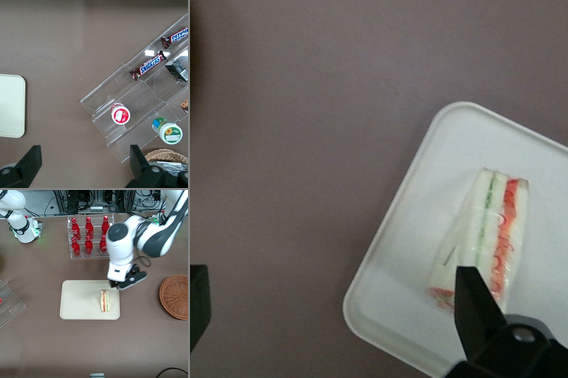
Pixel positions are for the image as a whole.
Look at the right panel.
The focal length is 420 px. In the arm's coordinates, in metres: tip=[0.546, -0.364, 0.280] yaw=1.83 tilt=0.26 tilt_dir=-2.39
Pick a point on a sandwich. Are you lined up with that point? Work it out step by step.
Sandwich: pixel (484, 234)
Spot straight below the gripper: (386, 202)
Gap right in the image ≈ 0.089 m
Gap up in the image ≈ -0.022 m
Image right, in the arm's axes = (cos(yaw), sin(yaw)) = (cos(1.83), sin(1.83)) = (-0.256, 0.967)
Image up, in the arm's axes = (-sin(yaw), cos(yaw)) = (-0.967, -0.256)
Move = gap right × image right + gap up × image up = 0.089 × (-0.256, 0.967) + (-0.022) × (-0.967, -0.256) = (-0.002, 0.092) m
New position = tip + move = (0.546, -0.364) + (-0.002, 0.092) = (0.544, -0.272) m
Length of the move = √((-0.002)² + 0.092²) = 0.092 m
Lined up (within 0.02 m)? 0.092 ≥ 0.02, so no
